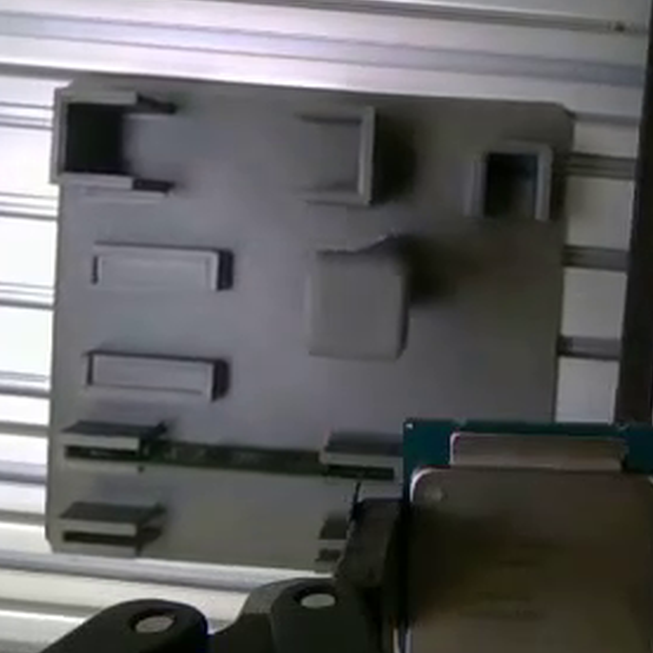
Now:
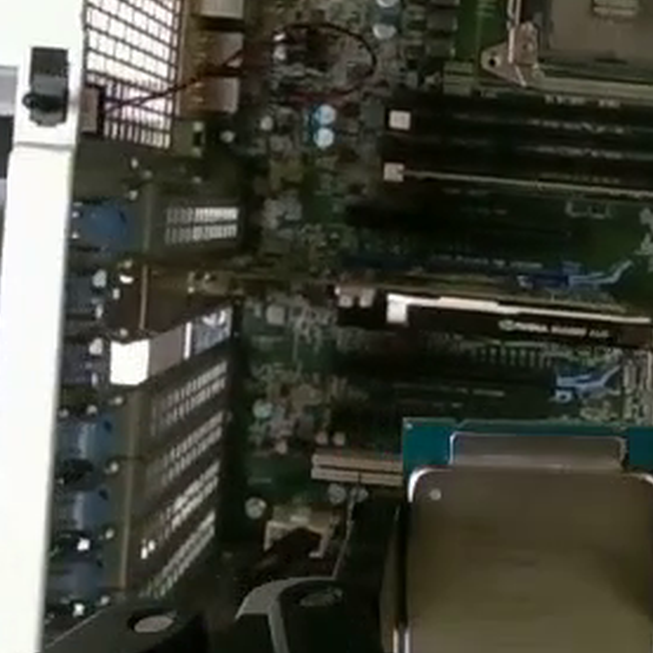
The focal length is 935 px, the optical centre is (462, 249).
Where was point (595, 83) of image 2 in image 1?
out of view
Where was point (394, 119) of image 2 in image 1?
out of view
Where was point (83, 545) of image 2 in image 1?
out of view
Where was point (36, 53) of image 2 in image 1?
out of view
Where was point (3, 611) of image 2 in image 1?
out of view
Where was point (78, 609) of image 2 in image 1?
out of view
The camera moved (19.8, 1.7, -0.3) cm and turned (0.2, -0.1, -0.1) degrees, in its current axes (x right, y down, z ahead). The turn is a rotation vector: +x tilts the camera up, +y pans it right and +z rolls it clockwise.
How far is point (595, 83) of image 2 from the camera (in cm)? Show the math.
In image 1: out of view, so can't triangulate
Depth ≈ 37.8 cm
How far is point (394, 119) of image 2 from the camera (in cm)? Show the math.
In image 1: out of view, so can't triangulate
Depth ≈ 36.1 cm
